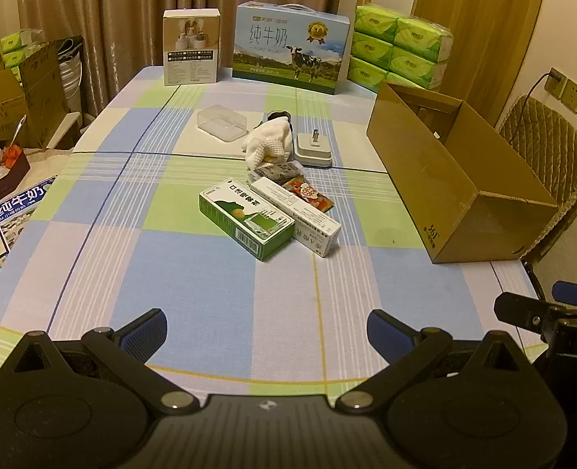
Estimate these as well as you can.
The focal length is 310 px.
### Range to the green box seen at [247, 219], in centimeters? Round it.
36 centimeters.

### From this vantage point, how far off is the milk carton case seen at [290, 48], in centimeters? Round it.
66 centimeters.

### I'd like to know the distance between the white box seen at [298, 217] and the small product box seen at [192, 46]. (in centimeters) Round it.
54 centimeters.

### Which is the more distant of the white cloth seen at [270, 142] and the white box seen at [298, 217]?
The white cloth.

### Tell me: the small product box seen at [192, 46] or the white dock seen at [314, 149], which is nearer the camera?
The white dock.

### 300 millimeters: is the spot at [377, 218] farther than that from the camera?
Yes.

